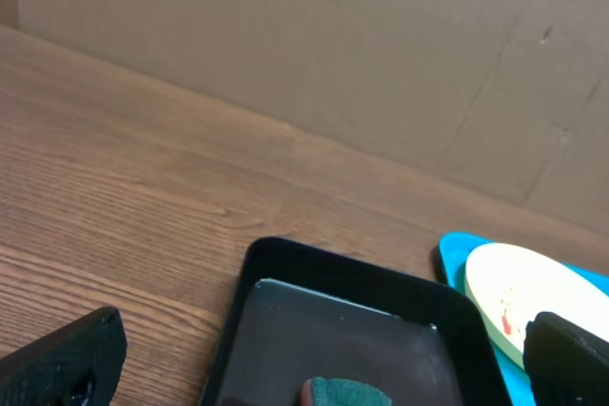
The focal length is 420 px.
<question>Compared with the jaws, is the black tray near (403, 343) on the left or the right?</question>
<answer>right</answer>
<question>How far is the black tray from me, looking through this camera? No need to be exact. Write numbers in words.</question>
<answer>thirty-three centimetres</answer>
<question>What is the vertical displacement of the black tray from the gripper axis in the tool frame? No need to be exact. Write numbers in words.</question>
<answer>down by eighteen centimetres</answer>
